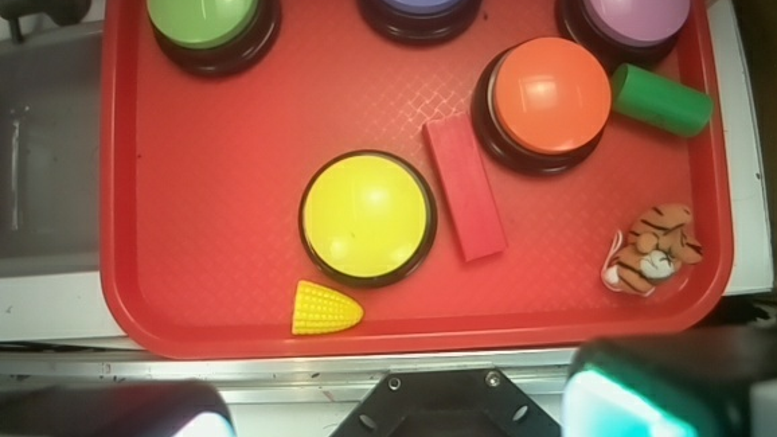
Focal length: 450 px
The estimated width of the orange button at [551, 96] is 0.075 m.
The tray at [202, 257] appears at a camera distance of 0.288 m.
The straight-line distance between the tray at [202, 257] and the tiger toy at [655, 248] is 0.288 m.
